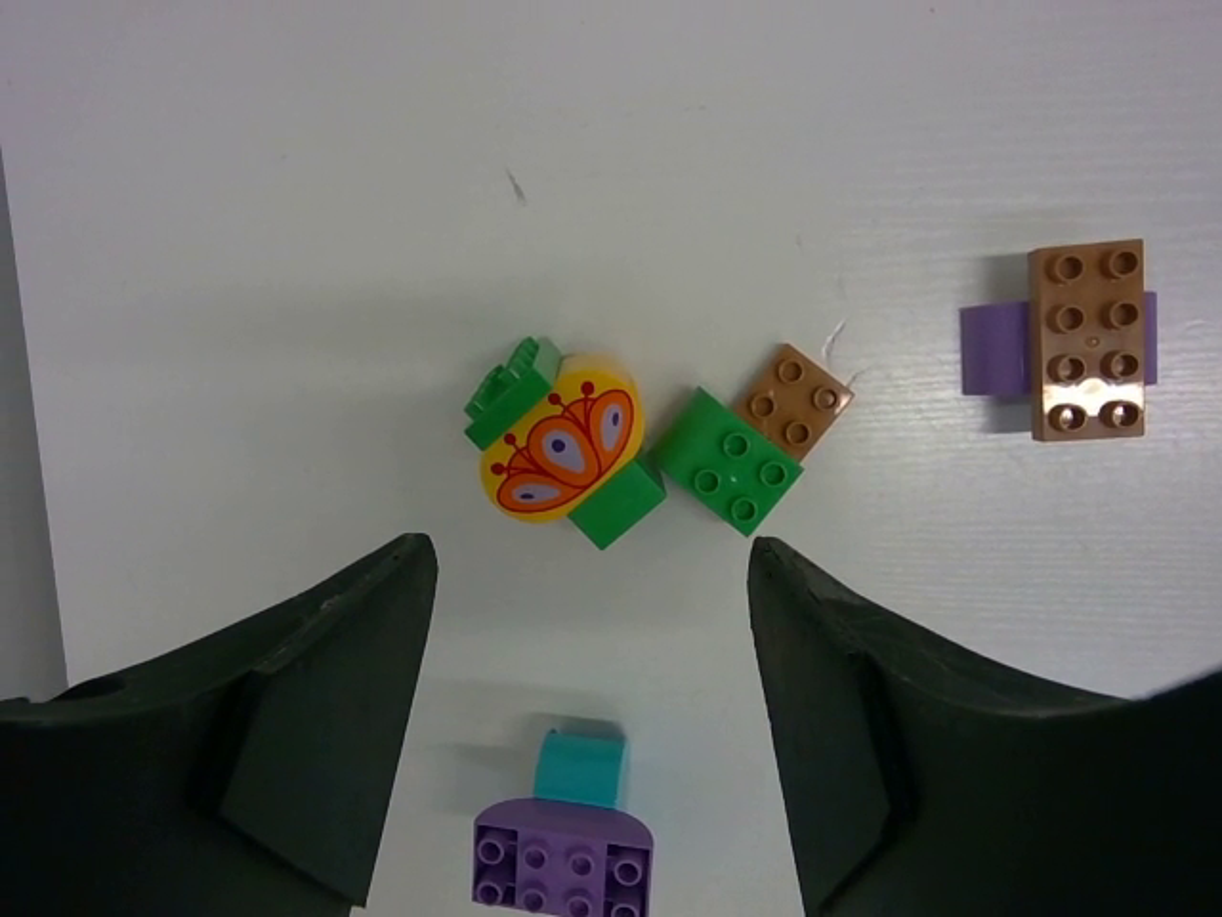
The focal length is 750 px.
Gust hitting the small brown brick at column 797, row 402 on its centre-facing side: would it move right or left in the photo?
right
Which image direction, left or right, takes a centred tool away from the small brown brick at column 797, row 402?
left
